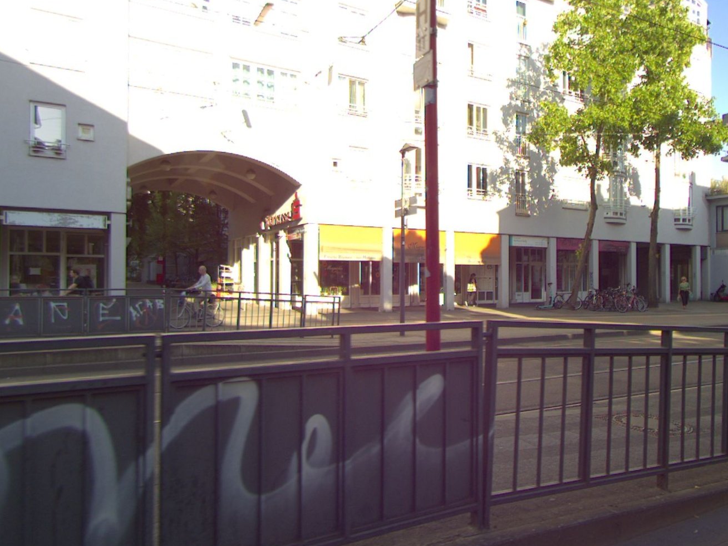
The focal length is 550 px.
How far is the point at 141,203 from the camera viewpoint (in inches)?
1169

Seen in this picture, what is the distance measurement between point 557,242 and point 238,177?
16.5 meters

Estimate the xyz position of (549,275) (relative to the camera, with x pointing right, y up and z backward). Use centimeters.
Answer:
(957, -10, -2776)

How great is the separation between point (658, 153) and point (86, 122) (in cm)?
3031

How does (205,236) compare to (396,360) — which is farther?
(205,236)

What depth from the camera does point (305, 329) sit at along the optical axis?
15433mm

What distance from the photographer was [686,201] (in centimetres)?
3347

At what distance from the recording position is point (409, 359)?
395 inches

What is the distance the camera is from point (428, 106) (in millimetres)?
2672

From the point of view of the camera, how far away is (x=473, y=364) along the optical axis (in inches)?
372

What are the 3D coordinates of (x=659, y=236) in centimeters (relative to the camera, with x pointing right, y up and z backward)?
(1794, 210, -3226)

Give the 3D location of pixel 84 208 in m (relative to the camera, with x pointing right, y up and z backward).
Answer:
(-8.79, 1.95, -17.86)

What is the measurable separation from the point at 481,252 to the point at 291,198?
922 cm

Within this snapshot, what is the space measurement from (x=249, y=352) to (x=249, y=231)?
1835 cm

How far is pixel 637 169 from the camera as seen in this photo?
3120 cm

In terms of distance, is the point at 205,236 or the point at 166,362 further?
the point at 205,236

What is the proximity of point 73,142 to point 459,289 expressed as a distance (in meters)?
18.6

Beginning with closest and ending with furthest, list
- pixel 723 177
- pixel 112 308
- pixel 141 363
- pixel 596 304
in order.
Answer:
1. pixel 141 363
2. pixel 112 308
3. pixel 596 304
4. pixel 723 177

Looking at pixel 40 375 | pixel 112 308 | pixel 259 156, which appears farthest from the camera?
pixel 259 156

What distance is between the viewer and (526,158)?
27.0 m

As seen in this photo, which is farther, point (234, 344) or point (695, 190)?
point (695, 190)

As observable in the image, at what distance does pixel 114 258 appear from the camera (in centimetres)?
1829

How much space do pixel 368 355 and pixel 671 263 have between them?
36482mm
